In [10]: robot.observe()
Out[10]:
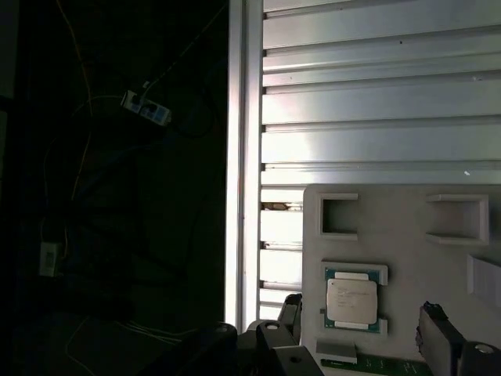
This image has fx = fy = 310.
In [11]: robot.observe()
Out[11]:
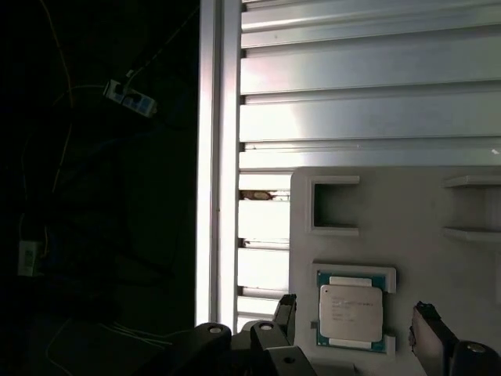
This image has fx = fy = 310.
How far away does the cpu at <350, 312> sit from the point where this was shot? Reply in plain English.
Its depth is about 21.6 centimeters.
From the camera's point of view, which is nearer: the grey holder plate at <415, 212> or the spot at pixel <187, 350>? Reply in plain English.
the spot at pixel <187, 350>
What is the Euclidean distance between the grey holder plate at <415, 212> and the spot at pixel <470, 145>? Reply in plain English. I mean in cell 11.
roughly 6.1 centimeters
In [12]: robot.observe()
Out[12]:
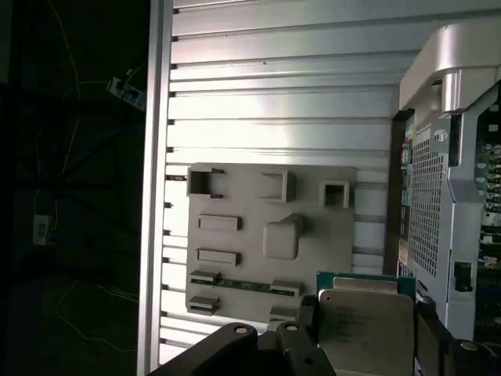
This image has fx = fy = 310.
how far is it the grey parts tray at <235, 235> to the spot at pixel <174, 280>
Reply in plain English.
Somewhere around 11.7 centimeters.
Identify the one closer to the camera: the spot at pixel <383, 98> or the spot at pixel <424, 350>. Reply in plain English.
The spot at pixel <424, 350> is closest.
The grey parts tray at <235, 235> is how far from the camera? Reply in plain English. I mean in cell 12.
About 41.3 centimeters.
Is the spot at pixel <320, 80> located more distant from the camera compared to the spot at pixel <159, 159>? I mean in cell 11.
No.
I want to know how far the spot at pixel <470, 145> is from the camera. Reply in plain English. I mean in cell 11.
21.7 centimeters from the camera.
